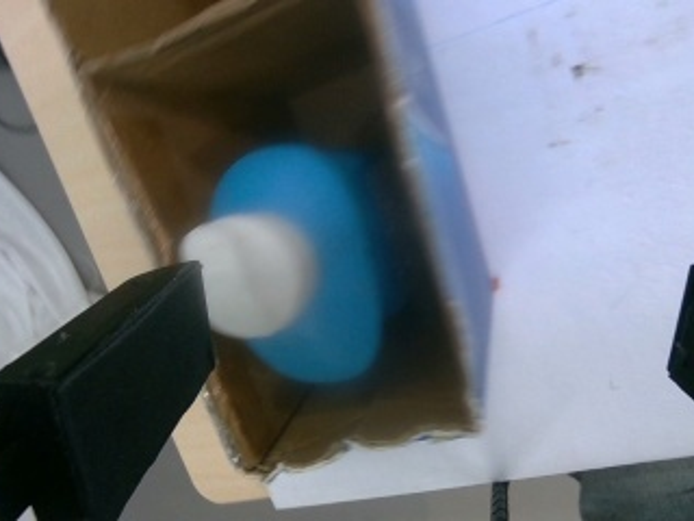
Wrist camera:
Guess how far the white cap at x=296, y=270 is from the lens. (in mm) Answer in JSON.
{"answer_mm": 126}

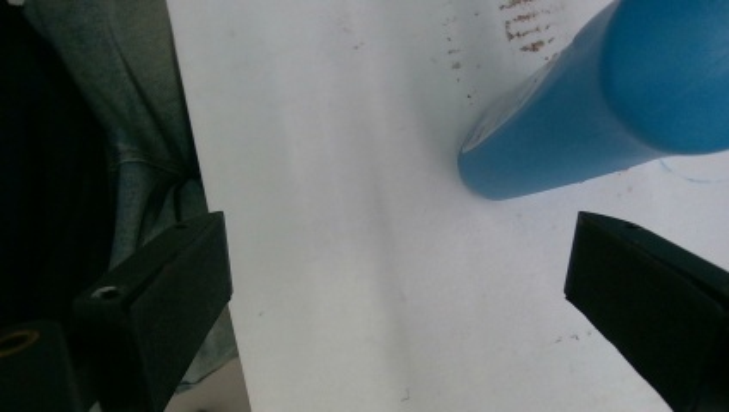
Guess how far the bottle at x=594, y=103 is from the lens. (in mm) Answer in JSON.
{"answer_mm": 102}

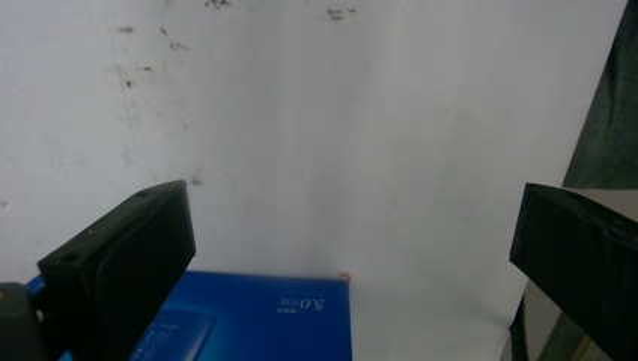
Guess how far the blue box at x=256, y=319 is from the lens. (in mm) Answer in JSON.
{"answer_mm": 220}

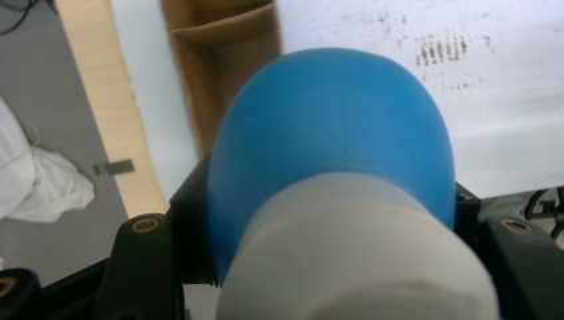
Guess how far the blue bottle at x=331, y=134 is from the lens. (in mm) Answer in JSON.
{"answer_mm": 77}

